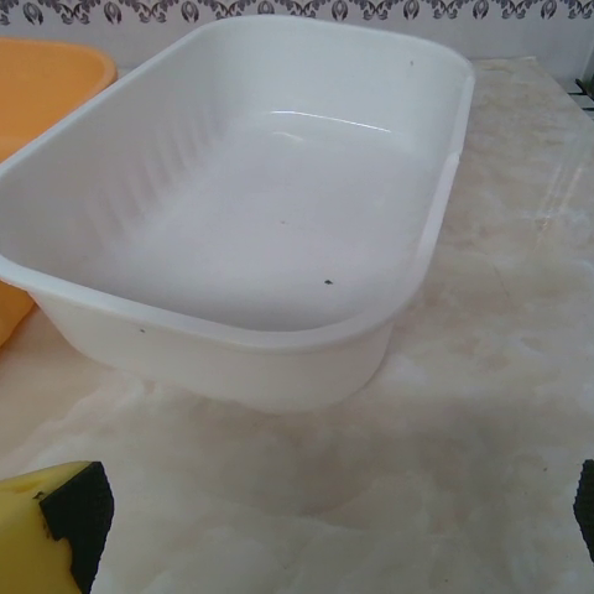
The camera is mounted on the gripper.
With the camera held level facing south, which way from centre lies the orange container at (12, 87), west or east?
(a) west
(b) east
(b) east
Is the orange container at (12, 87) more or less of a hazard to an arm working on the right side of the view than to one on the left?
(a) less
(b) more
(a) less
